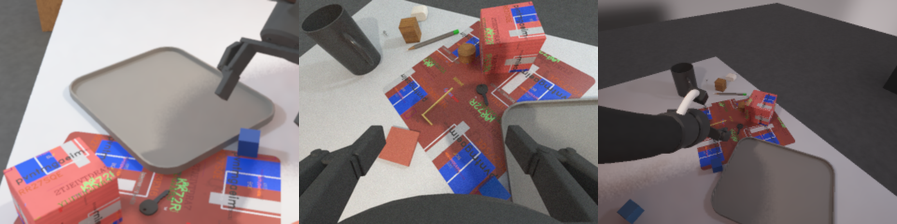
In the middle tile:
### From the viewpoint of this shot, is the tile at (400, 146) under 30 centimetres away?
Yes.

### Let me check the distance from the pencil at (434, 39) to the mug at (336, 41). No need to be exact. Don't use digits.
Nineteen centimetres.

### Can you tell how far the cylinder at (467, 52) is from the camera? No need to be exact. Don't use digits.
Twenty-seven centimetres.

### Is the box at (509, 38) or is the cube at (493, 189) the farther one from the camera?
The box.

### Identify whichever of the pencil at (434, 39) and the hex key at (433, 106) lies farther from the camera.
The pencil.

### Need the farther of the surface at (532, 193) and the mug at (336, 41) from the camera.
The mug at (336, 41).

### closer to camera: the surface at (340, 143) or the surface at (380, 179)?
The surface at (380, 179).

